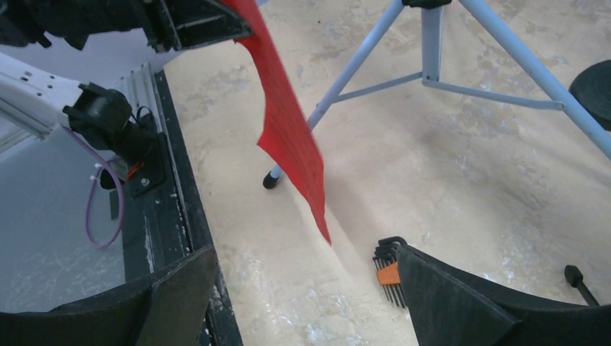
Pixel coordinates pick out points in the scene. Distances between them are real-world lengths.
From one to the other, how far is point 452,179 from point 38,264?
2.293ft

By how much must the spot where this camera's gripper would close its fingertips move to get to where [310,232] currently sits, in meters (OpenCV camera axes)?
(0.001, 0.040, 0.281)

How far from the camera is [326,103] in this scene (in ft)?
1.24

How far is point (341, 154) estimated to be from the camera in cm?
47.2

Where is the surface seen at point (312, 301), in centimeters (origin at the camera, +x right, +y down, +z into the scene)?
(0.2, 15.2, 38.1)

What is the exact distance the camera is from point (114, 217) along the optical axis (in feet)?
1.79

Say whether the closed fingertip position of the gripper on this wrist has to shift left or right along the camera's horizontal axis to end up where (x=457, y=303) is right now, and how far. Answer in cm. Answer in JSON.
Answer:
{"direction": "right", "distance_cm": 4.3}

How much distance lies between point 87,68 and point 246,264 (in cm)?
63.5

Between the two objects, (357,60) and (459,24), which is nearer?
(357,60)

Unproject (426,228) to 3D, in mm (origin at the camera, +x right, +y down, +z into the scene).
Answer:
(141, 63, 381)

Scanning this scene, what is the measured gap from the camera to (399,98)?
0.49 meters

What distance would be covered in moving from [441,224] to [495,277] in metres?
0.08

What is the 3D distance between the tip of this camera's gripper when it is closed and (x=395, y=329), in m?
0.25

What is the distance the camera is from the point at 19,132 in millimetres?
802

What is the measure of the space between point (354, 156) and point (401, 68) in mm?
181

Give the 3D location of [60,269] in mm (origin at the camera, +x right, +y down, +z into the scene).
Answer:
(-425, 158, 525)

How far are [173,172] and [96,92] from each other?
17.2 centimetres

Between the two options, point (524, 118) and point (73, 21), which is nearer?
point (73, 21)

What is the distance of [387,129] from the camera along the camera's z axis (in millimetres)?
469

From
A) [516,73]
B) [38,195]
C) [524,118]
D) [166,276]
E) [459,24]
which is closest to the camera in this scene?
[166,276]

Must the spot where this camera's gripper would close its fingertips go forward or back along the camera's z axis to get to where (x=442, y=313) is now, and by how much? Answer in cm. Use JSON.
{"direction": "back", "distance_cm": 5.0}

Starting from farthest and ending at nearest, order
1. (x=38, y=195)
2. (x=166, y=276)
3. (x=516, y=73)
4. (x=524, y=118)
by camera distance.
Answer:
(x=38, y=195), (x=516, y=73), (x=524, y=118), (x=166, y=276)

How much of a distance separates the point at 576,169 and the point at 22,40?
2.037ft

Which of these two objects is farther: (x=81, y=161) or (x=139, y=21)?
(x=81, y=161)

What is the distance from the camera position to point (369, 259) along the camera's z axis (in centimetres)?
38.5

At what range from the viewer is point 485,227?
1.183 feet

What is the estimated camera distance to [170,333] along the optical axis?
0.10 m
